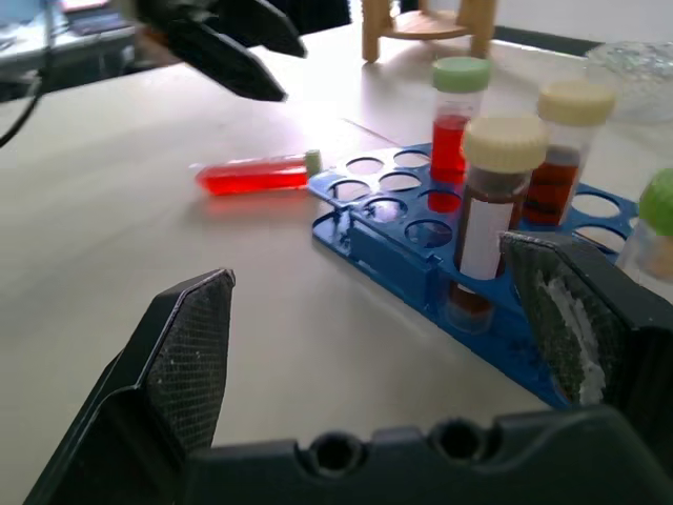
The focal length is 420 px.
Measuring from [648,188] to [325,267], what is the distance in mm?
191

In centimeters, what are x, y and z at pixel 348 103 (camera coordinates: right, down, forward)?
(2.1, -18.9, 52.6)

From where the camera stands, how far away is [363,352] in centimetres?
23.5

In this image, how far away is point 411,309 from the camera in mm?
258

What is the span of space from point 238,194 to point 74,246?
0.135 metres

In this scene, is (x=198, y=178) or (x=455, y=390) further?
(x=198, y=178)

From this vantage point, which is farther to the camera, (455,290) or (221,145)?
(221,145)

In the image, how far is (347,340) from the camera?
24.2 cm

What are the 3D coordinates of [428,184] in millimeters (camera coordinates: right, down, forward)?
(64, -45, 275)

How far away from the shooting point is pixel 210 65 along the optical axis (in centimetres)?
24.9

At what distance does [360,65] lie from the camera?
2.107 ft

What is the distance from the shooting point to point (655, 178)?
0.467ft

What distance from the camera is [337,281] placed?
282 mm

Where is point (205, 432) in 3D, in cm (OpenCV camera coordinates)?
(-2.3, 3.2, 7.4)

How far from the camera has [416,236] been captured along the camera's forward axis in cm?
24.3

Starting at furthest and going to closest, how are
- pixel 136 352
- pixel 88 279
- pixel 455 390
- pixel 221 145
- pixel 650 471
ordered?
pixel 221 145 → pixel 88 279 → pixel 455 390 → pixel 136 352 → pixel 650 471

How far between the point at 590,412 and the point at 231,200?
34.4cm

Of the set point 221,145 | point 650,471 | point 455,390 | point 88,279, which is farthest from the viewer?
point 221,145

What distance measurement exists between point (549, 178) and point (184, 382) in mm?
210

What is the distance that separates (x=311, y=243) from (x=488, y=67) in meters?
0.164

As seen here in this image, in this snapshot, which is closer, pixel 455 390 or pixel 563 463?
pixel 563 463

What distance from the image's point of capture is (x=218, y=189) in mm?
362
